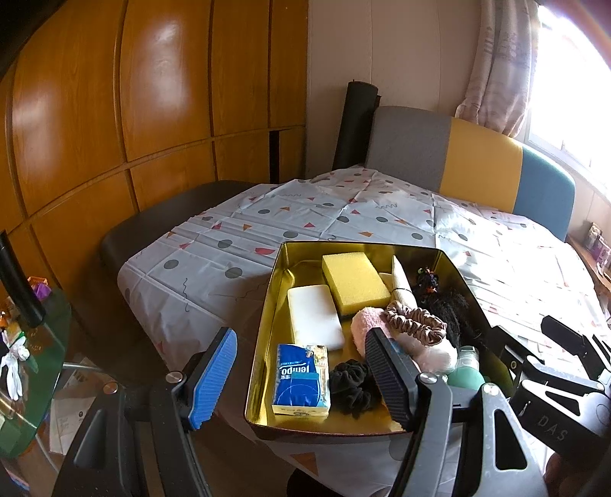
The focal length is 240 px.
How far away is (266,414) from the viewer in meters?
0.198

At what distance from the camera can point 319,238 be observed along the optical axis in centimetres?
46.3

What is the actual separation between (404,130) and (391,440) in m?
1.125

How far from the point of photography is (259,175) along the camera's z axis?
3.750ft

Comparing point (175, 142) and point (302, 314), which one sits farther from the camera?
point (175, 142)

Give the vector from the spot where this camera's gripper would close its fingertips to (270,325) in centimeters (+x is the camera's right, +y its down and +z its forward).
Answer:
(-3.7, 3.6, 15.0)

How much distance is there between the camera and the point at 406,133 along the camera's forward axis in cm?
86.6

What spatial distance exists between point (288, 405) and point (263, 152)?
3.862 feet

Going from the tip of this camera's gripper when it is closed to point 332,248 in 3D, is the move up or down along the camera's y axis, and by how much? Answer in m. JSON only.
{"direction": "up", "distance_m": 0.063}

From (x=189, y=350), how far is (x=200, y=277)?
139 mm

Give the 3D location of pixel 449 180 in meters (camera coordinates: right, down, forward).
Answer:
(0.653, -0.377, 0.825)

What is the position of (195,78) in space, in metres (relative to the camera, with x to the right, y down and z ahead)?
(-0.388, -0.699, 0.593)

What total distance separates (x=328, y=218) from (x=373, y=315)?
0.329 metres

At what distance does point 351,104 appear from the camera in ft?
3.245

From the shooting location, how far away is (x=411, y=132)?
85.1cm

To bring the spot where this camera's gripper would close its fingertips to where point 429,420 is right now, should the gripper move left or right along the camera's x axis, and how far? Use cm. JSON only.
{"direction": "right", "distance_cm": 3.9}

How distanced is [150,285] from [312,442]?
0.347 metres

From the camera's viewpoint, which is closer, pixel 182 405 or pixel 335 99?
pixel 182 405

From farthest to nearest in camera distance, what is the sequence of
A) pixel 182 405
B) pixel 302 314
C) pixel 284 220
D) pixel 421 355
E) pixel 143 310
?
pixel 284 220 → pixel 143 310 → pixel 302 314 → pixel 421 355 → pixel 182 405

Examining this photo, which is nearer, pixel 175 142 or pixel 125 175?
pixel 125 175

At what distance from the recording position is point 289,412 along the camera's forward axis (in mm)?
188

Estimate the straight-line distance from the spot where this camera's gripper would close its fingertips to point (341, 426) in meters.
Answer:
0.138

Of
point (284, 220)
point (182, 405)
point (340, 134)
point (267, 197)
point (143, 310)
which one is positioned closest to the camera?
point (182, 405)

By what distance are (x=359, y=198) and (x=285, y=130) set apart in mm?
809

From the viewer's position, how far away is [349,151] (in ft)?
3.562

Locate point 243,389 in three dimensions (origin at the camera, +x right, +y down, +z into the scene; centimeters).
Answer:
(-6.1, 13.2, 22.4)

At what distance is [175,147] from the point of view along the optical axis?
68.0cm
